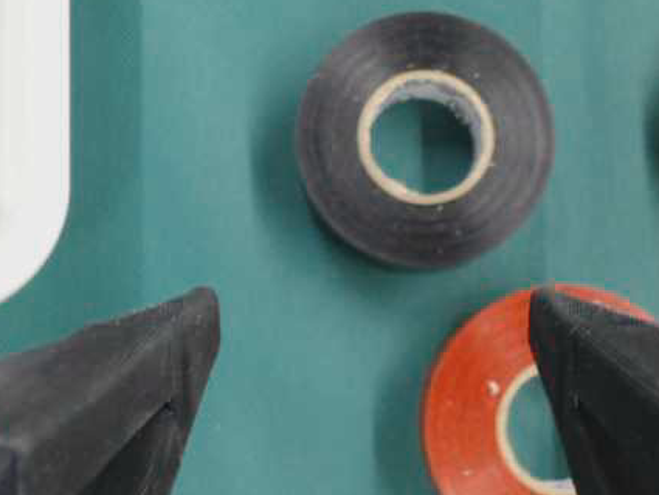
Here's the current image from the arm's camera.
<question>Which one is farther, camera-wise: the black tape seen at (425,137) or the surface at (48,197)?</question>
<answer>black tape seen at (425,137)</answer>
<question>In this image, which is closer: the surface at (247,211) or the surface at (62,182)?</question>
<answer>surface at (62,182)</answer>
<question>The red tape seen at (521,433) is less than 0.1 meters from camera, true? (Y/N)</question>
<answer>N</answer>
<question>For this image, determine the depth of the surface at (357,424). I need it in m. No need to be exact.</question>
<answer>0.27</answer>
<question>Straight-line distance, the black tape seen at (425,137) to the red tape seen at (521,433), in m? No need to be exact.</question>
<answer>0.09</answer>
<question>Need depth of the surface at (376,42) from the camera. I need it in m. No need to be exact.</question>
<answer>0.27</answer>
